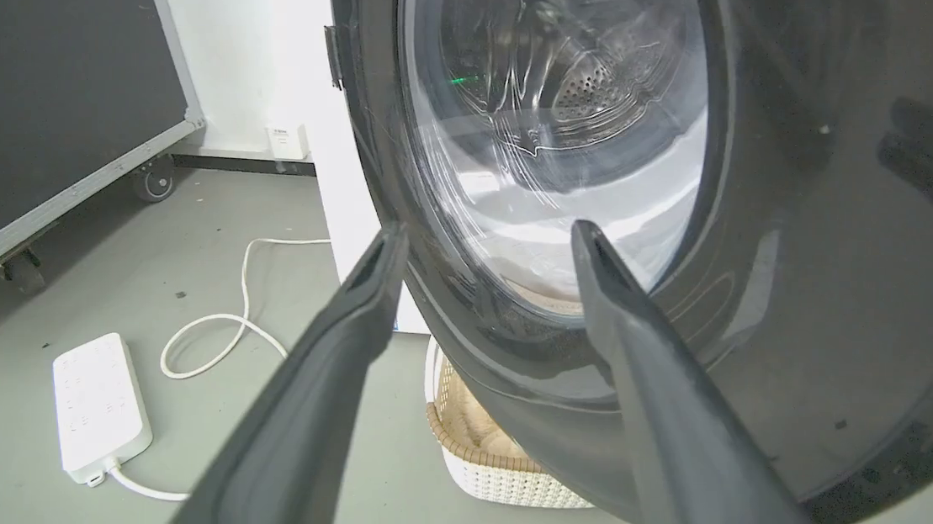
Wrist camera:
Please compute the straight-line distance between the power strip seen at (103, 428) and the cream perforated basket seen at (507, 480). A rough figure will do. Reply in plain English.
A straight line from the power strip seen at (103, 428) to the cream perforated basket seen at (507, 480) would be 22 inches long.
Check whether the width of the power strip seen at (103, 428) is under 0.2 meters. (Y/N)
Y.
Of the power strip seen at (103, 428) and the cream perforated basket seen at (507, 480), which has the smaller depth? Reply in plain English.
From the camera's viewpoint, the closer of the power strip seen at (103, 428) and the cream perforated basket seen at (507, 480) is the cream perforated basket.
